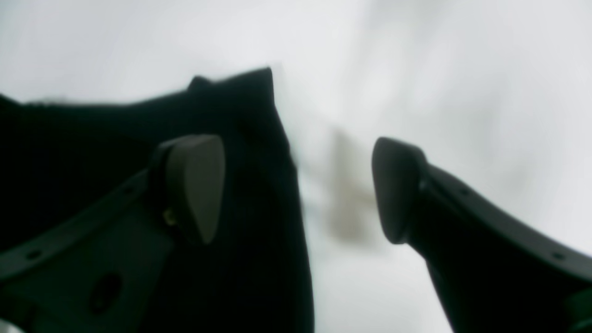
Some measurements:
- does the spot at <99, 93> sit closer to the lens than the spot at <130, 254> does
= no
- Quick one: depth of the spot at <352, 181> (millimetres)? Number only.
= 181
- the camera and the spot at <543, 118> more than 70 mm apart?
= yes
